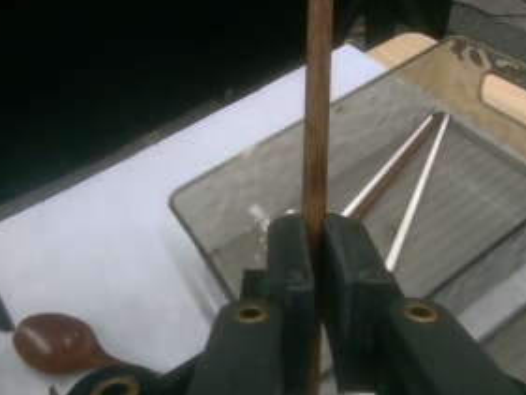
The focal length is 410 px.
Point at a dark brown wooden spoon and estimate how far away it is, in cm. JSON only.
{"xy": [55, 341], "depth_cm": 28.5}
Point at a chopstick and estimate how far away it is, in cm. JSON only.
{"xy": [397, 248], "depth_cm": 29.2}
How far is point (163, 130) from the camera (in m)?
1.404
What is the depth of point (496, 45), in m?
1.480
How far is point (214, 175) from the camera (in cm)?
27.8
